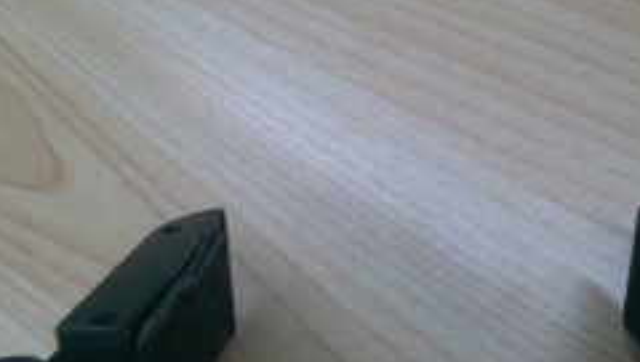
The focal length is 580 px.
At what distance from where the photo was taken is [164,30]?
0.491 feet

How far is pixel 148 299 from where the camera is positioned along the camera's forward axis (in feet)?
0.221

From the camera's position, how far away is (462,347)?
102mm

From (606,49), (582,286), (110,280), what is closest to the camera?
(110,280)

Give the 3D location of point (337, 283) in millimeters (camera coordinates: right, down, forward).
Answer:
(4, 20, 111)

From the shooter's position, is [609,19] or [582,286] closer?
[582,286]

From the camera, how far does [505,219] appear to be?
0.376 ft

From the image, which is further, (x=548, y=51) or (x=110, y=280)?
(x=548, y=51)

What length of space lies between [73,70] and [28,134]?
19mm

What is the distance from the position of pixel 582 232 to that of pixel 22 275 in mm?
110

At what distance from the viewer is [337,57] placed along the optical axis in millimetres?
141

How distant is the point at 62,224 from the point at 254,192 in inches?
1.53

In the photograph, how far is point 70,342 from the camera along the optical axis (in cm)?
6.3

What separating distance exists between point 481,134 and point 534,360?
50 millimetres

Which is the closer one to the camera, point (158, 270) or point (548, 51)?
point (158, 270)

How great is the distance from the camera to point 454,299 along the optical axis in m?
0.107

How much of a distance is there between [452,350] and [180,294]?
2.10 inches

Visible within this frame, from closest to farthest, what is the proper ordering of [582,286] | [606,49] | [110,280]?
[110,280] < [582,286] < [606,49]

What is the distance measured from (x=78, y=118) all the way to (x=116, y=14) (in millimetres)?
33

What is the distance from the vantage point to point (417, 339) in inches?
4.08

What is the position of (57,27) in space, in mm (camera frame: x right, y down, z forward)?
(-65, -38, 153)

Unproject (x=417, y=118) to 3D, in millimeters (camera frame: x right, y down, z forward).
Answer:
(22, -14, 129)

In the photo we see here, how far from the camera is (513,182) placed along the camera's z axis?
11.9 cm
